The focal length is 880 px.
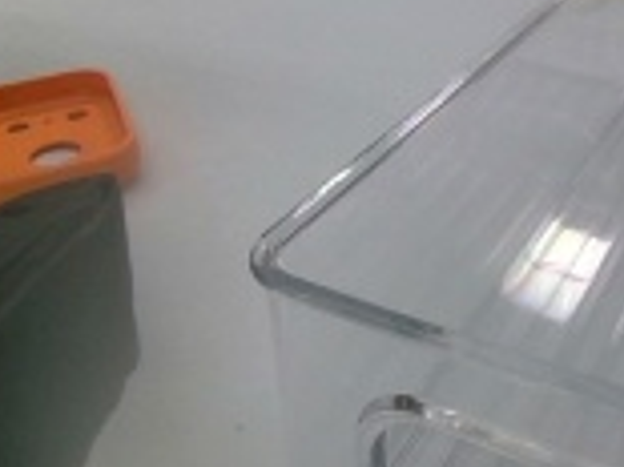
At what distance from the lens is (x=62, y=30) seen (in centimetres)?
42.1

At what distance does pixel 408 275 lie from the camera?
184mm

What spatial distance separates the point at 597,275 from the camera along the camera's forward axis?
0.240 metres

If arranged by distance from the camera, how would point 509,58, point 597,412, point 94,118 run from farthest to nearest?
point 94,118 → point 509,58 → point 597,412

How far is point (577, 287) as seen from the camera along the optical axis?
236mm

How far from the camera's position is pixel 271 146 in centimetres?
31.6

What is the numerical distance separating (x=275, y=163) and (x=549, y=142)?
0.100 metres

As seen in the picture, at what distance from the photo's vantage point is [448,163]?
18.6cm

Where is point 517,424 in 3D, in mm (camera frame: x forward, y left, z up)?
(121, -29, -26)

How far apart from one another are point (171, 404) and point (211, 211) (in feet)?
0.268

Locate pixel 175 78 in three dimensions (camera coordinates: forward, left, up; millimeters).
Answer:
(370, 55, 64)

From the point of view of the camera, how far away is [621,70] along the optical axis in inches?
12.08

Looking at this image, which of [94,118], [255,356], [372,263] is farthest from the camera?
[94,118]

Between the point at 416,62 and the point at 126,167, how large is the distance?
13.5 centimetres

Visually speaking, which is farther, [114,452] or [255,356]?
[255,356]

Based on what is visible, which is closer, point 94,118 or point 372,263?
point 372,263

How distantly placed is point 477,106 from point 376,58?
0.190 metres

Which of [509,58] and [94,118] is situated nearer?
[509,58]

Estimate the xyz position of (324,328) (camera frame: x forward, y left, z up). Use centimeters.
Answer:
(13.1, -0.2, -1.4)

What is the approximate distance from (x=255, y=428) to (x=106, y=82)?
0.176 metres

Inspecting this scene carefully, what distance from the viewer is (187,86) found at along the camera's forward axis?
36.2 centimetres

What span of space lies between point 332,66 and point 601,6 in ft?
0.450

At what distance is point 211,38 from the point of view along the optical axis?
1.324 feet
